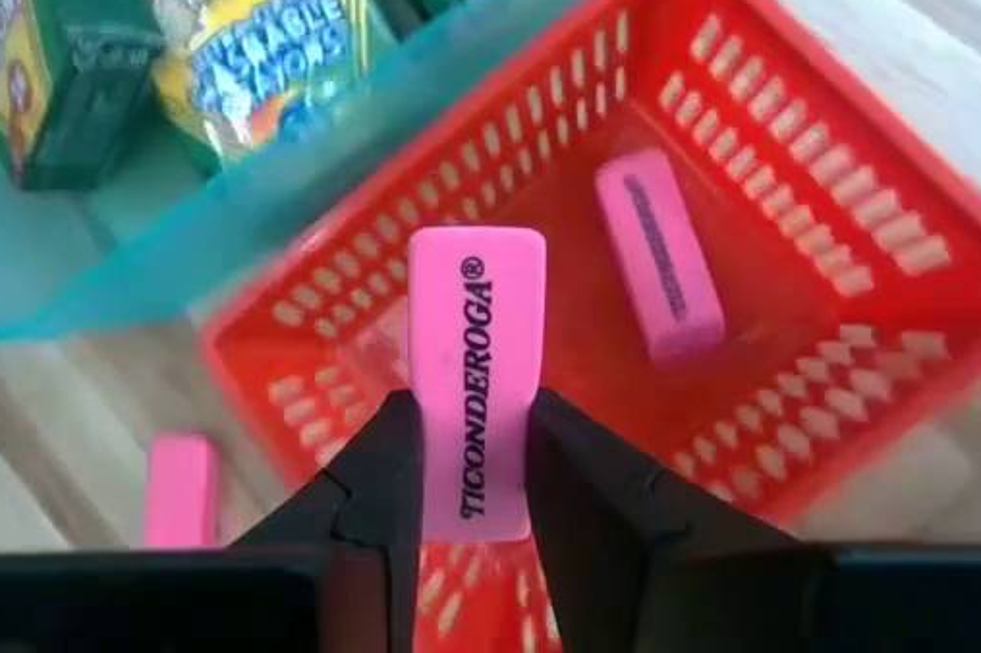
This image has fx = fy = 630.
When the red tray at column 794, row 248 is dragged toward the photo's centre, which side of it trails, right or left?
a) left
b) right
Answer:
b
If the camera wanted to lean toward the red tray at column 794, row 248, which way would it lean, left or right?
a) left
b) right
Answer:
b
